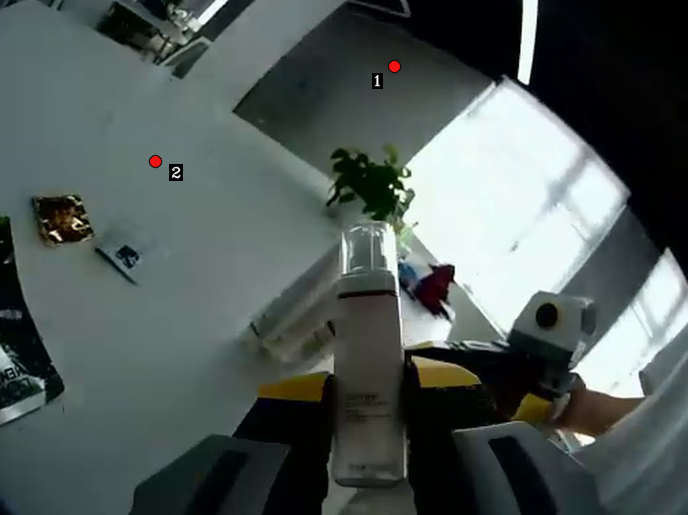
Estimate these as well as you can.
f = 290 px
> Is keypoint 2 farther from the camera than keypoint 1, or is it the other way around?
keypoint 1
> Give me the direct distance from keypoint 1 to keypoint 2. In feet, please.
10.1 feet
